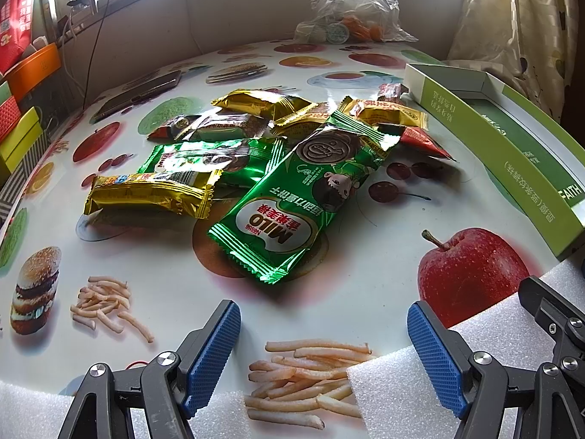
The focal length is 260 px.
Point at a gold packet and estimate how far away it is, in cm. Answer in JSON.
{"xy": [371, 112], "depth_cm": 20.0}
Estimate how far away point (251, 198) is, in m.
0.142
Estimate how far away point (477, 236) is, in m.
0.146
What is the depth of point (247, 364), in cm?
10.6
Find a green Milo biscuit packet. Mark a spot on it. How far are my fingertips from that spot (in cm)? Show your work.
Where the fingertips would meet: pixel (321, 305), depth: about 13.1 cm
Green Milo biscuit packet: pixel (277, 222), depth: about 13.6 cm
Forward = object depth - fingertip depth = 13.6 - 13.1 = 0.5 cm
Right of the fingertips: about -2.3 cm
Down from the fingertips: about -4.2 cm
Straight-line distance = sqrt(forward^2 + right^2 + down^2) = sqrt(0.5^2 + (-2.3)^2 + (-4.2)^2) = 4.8 cm
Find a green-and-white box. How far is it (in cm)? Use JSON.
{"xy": [521, 133], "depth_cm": 22.8}
